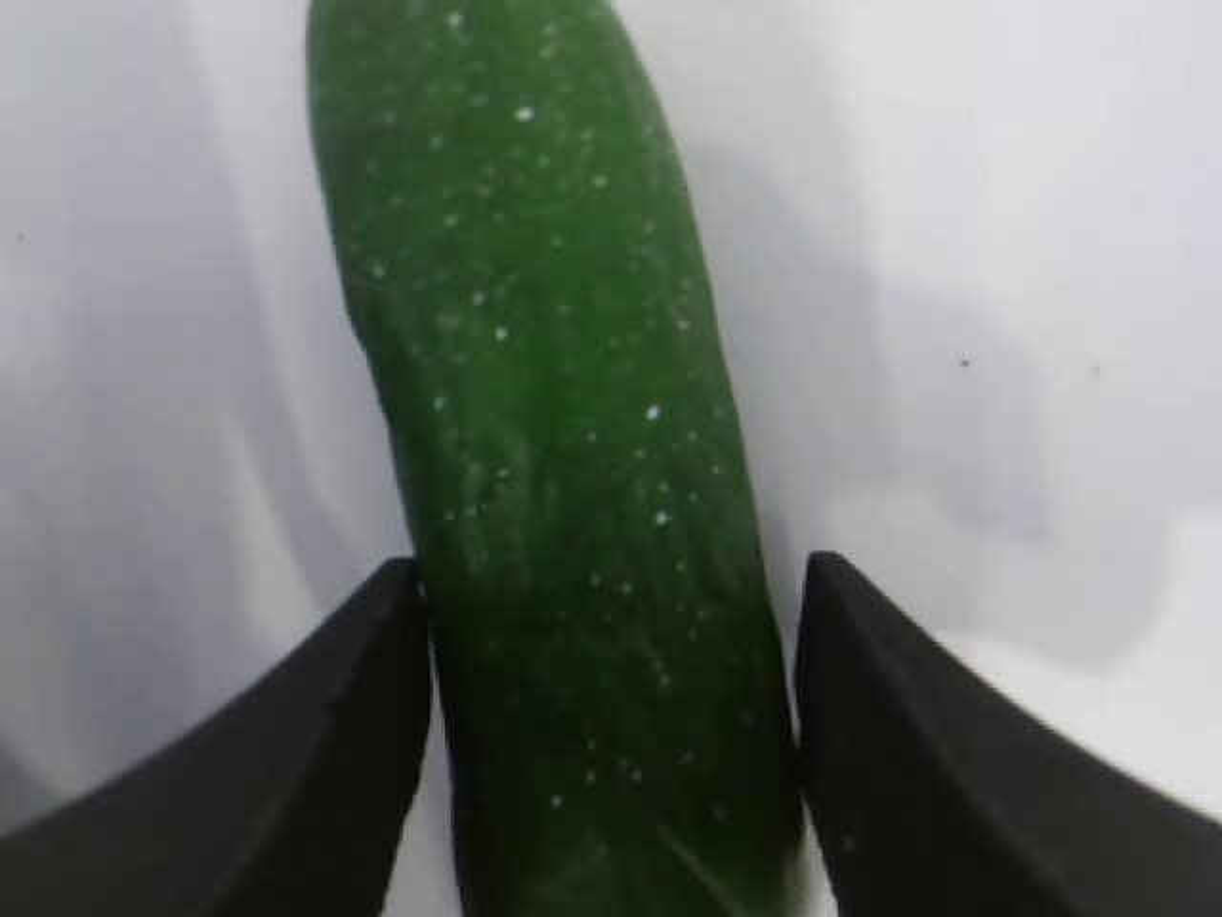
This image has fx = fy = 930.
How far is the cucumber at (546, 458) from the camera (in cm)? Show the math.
Real size ≈ 3.8 cm
Opposite edges: (402, 487), (737, 421)
Apparent size = sqrt((737 - 402)^2 + (487 - 421)^2) = 341 px
Depth = focal length * real size / apparent size = 930 * 3.8 / 341 = 10.4 cm
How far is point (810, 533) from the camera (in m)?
0.13
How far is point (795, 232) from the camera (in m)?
0.13
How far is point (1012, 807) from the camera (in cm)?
6.8
